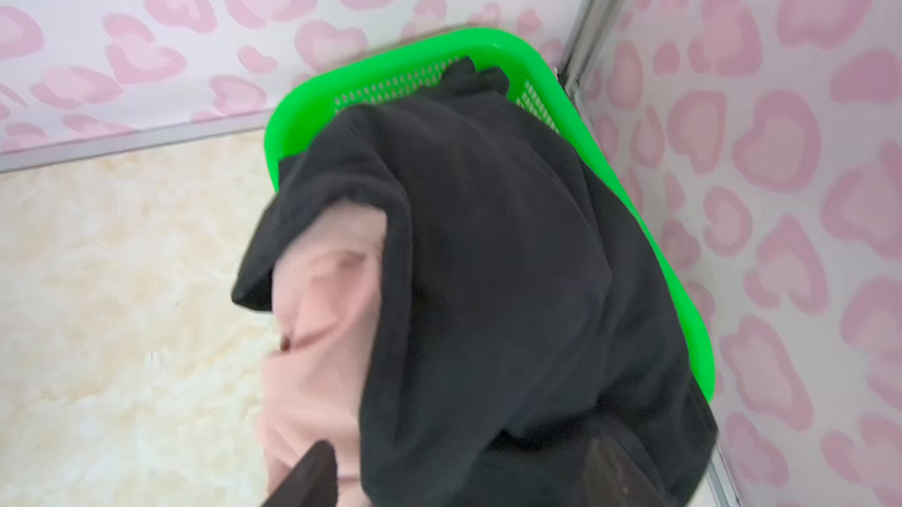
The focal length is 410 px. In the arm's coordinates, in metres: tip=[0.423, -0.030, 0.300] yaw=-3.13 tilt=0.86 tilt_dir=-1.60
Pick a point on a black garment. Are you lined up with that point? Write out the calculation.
Black garment: at (529, 352)
Going straight down, the gripper lands at: (446, 438)
Offset right in the picture ≈ 0.038 m
Offset up in the picture ≈ 0.034 m
Picture right, in the arm's axes = (cos(yaw), sin(yaw)) = (cos(-3.13), sin(-3.13)) = (-1.000, -0.012)
Picture up, in the arm's axes = (-sin(yaw), cos(yaw)) = (0.012, -1.000)
Move = offset right * picture right + offset up * picture up = 0.038 * (-1.000, -0.012) + 0.034 * (0.012, -1.000) = (-0.038, -0.034) m
New position = tip + move = (0.423, -0.030) + (-0.038, -0.034) = (0.385, -0.064) m
Distance to move = sqrt((-0.038)^2 + (-0.034)^2) = 0.051 m
Lined up (within 0.02 m)? 0.051 >= 0.02, so no
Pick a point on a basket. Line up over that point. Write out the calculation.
Basket: at (384, 77)
Going straight down, the gripper lands at: (446, 438)
Offset right in the picture ≈ -0.058 m
Offset up in the picture ≈ 0.282 m
Picture right, in the arm's axes = (cos(yaw), sin(yaw)) = (cos(-3.13), sin(-3.13)) = (-1.000, -0.012)
Picture up, in the arm's axes = (-sin(yaw), cos(yaw)) = (0.012, -1.000)
Move = offset right * picture right + offset up * picture up = -0.058 * (-1.000, -0.012) + 0.282 * (0.012, -1.000) = (0.061, -0.281) m
New position = tip + move = (0.423, -0.030) + (0.061, -0.281) = (0.484, -0.311) m
Distance to move = sqrt(0.061^2 + (-0.281)^2) = 0.288 m
Already lined up (within 0.02 m)? 0.288 >= 0.02, so no
